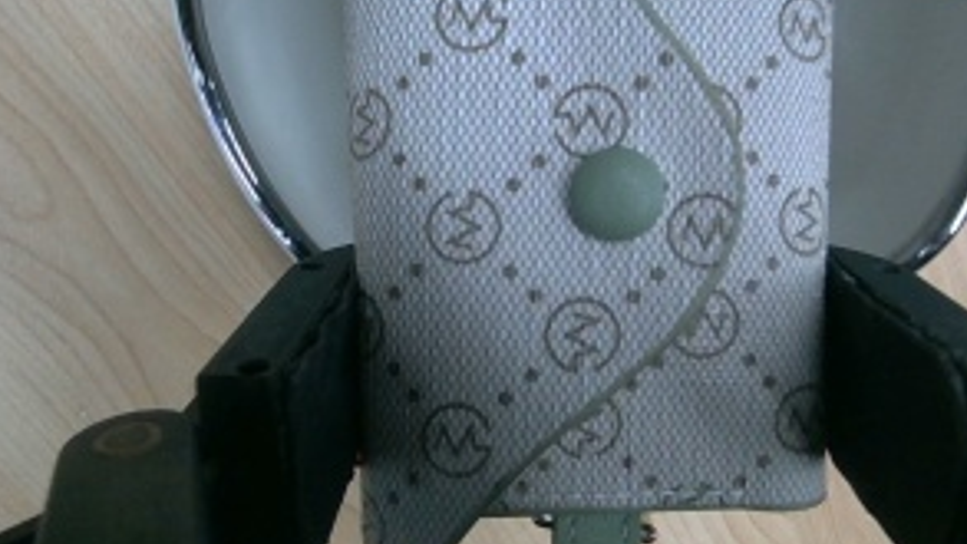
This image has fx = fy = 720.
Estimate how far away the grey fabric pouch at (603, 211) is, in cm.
8.1
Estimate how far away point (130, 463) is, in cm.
6.1
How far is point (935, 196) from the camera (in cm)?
11.5
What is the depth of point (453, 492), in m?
0.079
